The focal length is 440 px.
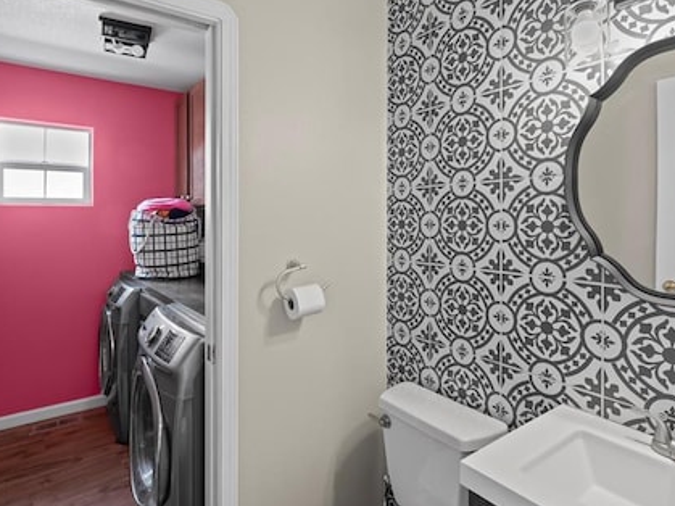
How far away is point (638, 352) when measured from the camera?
1.10 m

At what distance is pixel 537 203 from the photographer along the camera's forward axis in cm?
127

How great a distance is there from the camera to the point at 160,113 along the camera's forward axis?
3.49 m

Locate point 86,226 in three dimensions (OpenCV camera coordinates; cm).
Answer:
(-187, -21, 324)

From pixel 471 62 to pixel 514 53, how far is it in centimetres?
16

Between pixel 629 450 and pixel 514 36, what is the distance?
1158 millimetres

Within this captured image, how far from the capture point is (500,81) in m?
1.33

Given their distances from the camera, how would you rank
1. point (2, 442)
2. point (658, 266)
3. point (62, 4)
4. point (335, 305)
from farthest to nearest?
1. point (2, 442)
2. point (62, 4)
3. point (335, 305)
4. point (658, 266)

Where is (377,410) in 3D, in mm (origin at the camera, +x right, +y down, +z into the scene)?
(168, 642, 1861)

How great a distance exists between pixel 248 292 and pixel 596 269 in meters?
1.04

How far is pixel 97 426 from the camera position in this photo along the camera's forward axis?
10.1 feet

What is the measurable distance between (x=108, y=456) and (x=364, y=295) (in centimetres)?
202

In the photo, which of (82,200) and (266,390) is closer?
(266,390)

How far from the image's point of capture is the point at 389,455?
158 cm

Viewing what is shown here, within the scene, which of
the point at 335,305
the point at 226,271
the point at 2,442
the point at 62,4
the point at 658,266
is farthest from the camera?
the point at 2,442

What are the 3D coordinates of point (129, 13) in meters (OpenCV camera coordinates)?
(-0.61, -0.71, 1.24)

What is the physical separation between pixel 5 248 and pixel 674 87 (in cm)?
362

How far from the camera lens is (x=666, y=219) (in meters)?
1.04

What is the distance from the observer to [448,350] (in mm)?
1581

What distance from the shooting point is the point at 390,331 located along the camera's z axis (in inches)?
72.6

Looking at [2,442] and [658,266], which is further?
[2,442]

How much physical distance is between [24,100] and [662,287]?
368cm

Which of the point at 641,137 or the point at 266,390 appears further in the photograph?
the point at 266,390
